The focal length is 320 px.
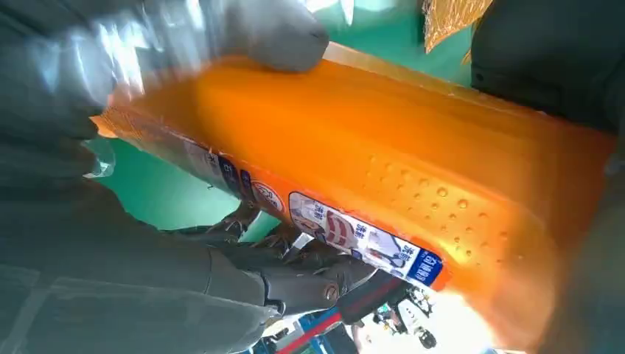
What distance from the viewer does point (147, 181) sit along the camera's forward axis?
36.7cm

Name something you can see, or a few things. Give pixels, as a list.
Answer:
- held bottle [384,192]

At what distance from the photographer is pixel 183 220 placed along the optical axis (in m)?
0.47

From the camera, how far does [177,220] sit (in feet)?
1.52
